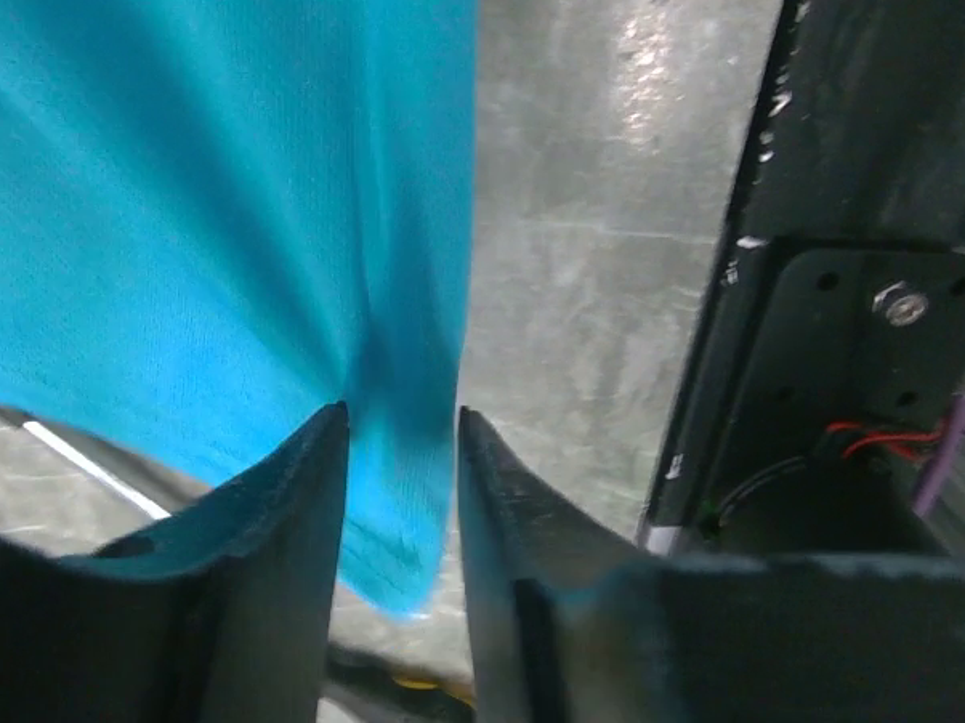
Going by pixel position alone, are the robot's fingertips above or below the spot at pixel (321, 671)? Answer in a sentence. The robot's fingertips appear above the spot at pixel (321, 671) in the image.
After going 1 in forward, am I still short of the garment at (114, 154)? Yes.
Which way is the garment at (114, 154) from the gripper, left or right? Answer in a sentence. The garment at (114, 154) is positioned to the gripper's left.
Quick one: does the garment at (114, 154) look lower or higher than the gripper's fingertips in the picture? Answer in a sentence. In the picture, the garment at (114, 154) appears higher than the gripper's fingertips.
